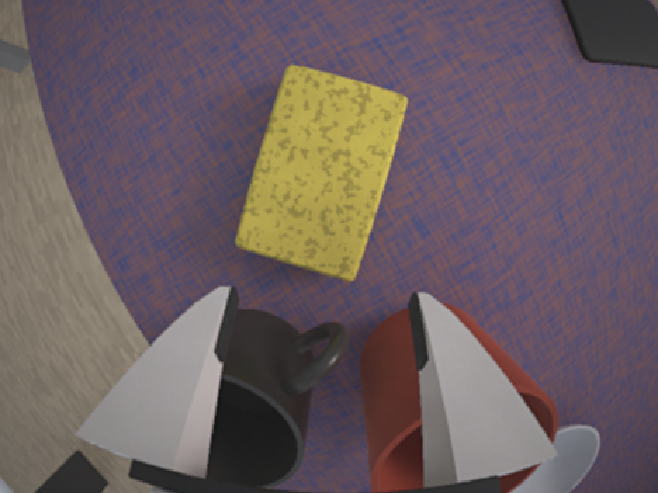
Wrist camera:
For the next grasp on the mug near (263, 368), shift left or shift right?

I'd say left.

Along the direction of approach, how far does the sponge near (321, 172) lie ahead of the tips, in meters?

About 0.077 meters.

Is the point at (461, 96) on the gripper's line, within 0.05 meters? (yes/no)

No.

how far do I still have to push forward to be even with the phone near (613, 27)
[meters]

Something like 0.169 meters.

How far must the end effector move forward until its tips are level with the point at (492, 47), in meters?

0.151 meters more.

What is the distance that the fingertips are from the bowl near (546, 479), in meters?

0.353 meters away.

